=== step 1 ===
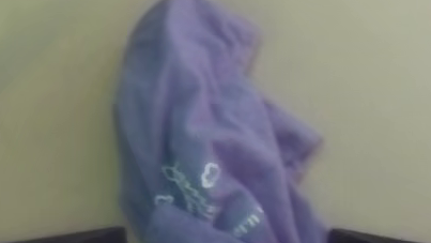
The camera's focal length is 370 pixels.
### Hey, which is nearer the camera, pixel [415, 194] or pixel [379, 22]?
pixel [415, 194]

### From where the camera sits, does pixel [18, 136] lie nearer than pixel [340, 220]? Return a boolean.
false

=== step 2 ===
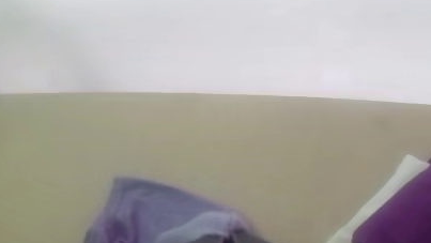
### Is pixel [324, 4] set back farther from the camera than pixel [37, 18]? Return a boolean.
false

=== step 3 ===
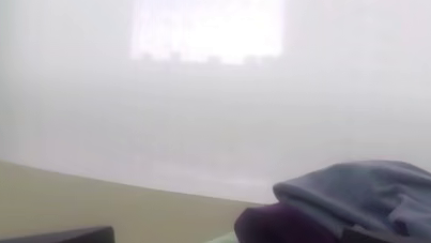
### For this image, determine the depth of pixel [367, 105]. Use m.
approximately 0.621 metres

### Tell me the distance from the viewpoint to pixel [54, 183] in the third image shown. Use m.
approximately 0.573 metres

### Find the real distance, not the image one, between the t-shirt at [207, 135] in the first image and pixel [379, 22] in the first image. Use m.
approximately 0.218 metres

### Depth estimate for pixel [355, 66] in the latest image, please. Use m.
approximately 0.618 metres

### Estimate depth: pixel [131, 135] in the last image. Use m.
approximately 0.730 metres

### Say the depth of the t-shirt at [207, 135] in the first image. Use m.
approximately 0.241 metres

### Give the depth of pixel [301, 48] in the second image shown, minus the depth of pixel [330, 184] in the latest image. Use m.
0.305 metres

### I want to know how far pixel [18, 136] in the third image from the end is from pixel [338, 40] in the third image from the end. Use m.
approximately 0.328 metres

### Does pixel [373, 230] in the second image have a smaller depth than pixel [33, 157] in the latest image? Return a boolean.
true

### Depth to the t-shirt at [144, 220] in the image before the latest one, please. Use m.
approximately 0.484 metres

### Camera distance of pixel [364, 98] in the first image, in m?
approximately 0.297 metres

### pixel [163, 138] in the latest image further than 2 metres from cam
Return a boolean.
false

